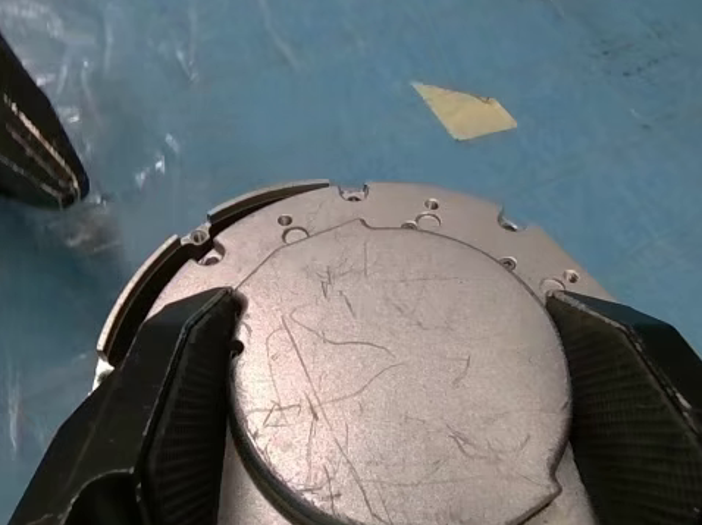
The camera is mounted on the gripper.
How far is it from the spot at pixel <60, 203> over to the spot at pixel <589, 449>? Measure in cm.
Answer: Around 9.7 centimeters.
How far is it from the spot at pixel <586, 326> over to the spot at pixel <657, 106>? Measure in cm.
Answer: Around 15.6 centimeters.
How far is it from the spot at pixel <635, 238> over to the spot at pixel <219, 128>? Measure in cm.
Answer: Around 13.0 centimeters.
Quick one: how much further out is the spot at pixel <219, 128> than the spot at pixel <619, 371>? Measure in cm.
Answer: Around 9.3 centimeters.
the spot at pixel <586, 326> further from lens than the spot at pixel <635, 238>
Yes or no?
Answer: No.
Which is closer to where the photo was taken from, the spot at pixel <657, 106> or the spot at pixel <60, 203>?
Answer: The spot at pixel <60, 203>.
